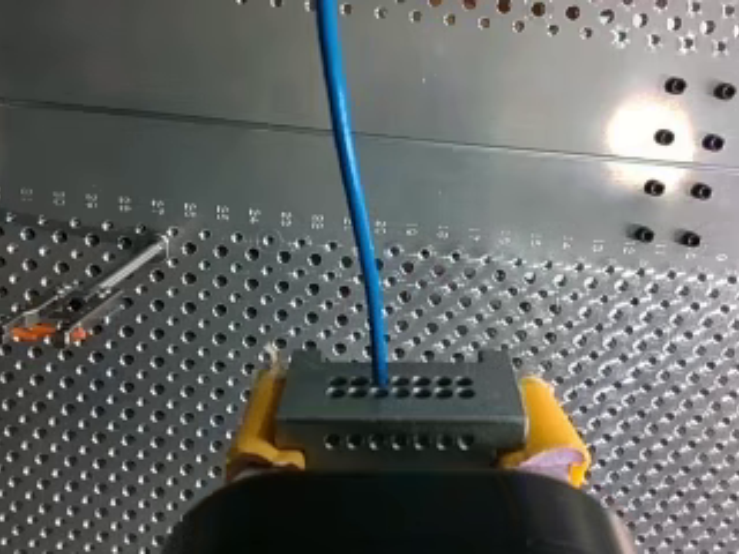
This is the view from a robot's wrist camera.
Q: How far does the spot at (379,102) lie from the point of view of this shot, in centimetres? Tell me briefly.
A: From the lens, the spot at (379,102) is about 42.1 cm away.
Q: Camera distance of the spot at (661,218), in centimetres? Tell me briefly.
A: Measured from the camera, the spot at (661,218) is 43.6 cm away.
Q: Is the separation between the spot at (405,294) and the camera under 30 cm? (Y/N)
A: N.
